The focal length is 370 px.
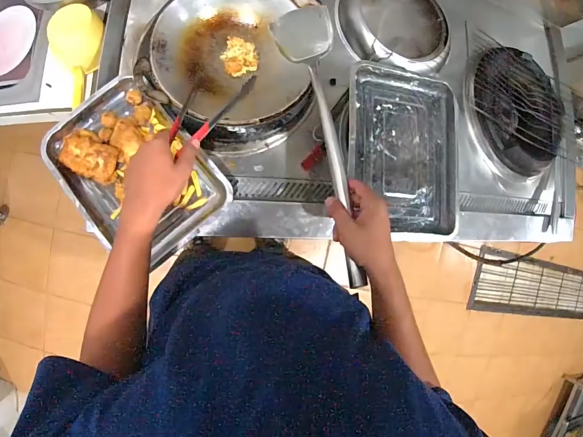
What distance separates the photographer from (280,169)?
76.9 cm

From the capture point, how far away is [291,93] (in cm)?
73.1

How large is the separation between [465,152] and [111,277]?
0.863 m

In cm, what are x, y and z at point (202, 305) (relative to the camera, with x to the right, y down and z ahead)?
(-11.6, 11.5, 46.3)

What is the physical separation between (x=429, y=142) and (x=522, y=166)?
398mm

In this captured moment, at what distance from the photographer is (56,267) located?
4.309 ft

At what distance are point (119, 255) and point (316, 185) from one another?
1.497ft

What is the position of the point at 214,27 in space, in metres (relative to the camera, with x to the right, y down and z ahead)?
(-0.153, -0.402, 0.679)

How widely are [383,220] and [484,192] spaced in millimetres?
588

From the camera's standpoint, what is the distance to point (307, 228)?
750 millimetres

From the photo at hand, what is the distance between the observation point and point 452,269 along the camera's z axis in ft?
5.556

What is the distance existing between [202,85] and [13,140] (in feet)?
3.495

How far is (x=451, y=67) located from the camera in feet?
2.740

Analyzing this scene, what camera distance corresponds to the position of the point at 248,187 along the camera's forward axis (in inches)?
30.11

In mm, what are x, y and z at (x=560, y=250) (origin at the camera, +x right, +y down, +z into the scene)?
(1646, 190, 1775)

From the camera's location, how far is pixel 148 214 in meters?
0.438

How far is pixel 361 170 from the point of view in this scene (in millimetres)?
694

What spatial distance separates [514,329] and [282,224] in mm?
1860
